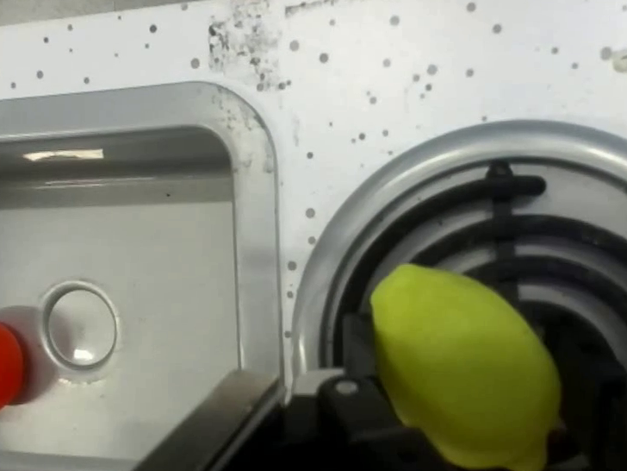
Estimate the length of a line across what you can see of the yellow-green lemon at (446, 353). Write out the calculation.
Physical size ≈ 5.6 cm
Edges: (374, 291), (547, 441)
Size in the image = √((547 - 374)² + (441 - 291)²) = 229 px
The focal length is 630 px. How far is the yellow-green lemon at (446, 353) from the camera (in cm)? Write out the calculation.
Depth = focal length × physical size / size in the image = 630 × 5.6 / 229 = 15.4 cm
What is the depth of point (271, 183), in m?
0.20
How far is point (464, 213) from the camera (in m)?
0.18
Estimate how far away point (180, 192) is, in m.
0.28
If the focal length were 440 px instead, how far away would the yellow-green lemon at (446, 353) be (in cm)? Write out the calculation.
Depth = focal length × physical size / size in the image = 440 × 5.6 / 229 = 10.8 cm
